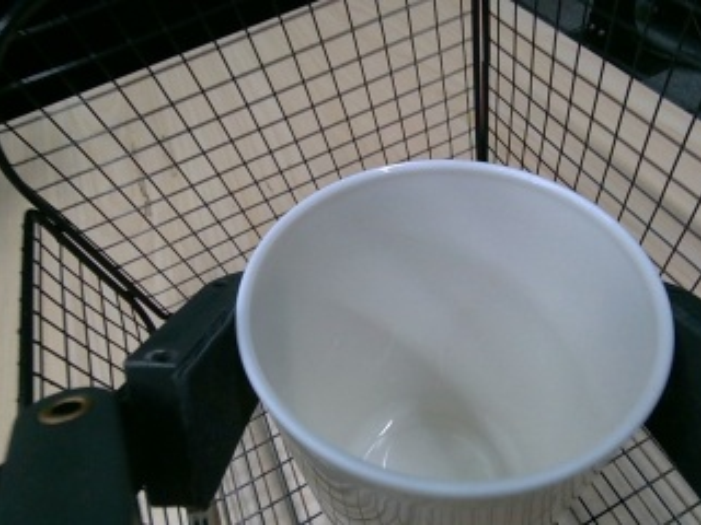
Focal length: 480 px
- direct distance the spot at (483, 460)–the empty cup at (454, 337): 3.7 cm
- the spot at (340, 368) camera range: 10.4 cm
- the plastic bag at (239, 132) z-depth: not found
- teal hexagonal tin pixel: not in frame
